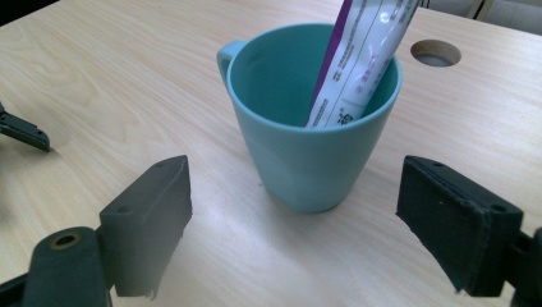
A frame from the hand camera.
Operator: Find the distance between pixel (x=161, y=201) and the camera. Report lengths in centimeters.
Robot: 7.4 cm
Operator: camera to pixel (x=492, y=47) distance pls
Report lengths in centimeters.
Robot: 29.7 cm
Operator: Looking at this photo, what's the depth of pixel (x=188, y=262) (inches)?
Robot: 7.3 in
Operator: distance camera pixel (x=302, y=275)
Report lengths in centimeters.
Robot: 17.7 cm
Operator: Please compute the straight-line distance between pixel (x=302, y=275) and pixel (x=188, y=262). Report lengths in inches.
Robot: 3.0 in
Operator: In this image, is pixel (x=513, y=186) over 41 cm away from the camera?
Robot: No
